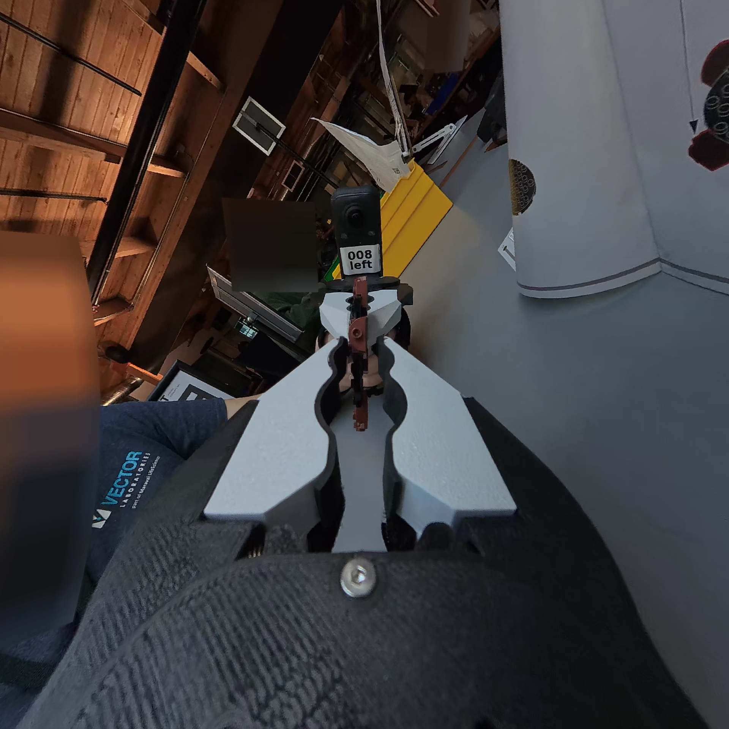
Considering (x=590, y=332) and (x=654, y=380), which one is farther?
(x=590, y=332)

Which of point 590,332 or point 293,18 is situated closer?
point 590,332

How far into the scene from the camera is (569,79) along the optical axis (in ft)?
0.380

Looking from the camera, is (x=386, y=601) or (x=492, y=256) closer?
(x=386, y=601)

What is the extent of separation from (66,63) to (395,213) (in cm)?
389.8

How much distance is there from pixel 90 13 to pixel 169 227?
2.618 meters

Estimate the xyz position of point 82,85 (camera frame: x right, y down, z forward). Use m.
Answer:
(-2.530, -2.496, 2.742)

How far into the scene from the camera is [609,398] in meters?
0.132

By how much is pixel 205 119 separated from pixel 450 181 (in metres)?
5.280

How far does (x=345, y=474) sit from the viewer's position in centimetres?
31.7

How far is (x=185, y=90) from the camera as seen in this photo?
389.3cm

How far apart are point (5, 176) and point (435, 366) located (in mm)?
4202

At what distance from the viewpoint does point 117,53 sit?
284.3cm

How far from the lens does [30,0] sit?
210.3 cm

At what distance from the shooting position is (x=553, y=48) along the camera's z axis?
113 millimetres

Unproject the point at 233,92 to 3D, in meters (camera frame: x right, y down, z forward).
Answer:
(-1.769, -3.674, 4.136)

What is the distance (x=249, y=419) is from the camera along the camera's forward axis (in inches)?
3.44
